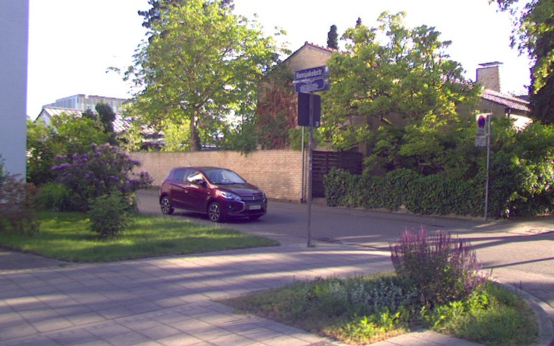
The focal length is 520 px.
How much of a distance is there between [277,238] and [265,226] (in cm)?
269

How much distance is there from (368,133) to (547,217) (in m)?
6.31

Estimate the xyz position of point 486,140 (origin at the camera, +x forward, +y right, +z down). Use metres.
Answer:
(14.99, 5.99, -0.90)

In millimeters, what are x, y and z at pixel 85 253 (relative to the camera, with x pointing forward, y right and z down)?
(7495, -2802, 1130)

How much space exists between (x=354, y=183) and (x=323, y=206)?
1.48 meters

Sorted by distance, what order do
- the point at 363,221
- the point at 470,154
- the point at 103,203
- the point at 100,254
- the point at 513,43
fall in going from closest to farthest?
the point at 100,254 < the point at 103,203 < the point at 363,221 < the point at 470,154 < the point at 513,43

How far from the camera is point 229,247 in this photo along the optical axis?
8.81 m

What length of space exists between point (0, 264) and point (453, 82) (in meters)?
14.8

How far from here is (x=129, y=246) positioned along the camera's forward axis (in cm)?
803

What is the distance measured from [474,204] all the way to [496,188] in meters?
0.83

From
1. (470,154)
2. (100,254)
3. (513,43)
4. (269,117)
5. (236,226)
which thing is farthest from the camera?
(269,117)

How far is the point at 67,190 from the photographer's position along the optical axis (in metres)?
10.6

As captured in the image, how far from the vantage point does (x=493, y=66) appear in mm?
56444

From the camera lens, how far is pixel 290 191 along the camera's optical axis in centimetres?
2156

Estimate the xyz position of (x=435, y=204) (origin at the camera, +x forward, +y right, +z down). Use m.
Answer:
(16.82, 5.07, 0.96)

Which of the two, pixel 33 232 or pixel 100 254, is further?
pixel 33 232

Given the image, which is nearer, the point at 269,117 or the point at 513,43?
the point at 513,43

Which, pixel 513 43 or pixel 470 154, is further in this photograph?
pixel 513 43

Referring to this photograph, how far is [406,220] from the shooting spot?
51.9 ft

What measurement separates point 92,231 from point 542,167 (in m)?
14.0

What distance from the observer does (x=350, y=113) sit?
2090 cm

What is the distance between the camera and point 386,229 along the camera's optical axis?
13.3 m

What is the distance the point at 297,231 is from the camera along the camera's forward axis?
12.7m
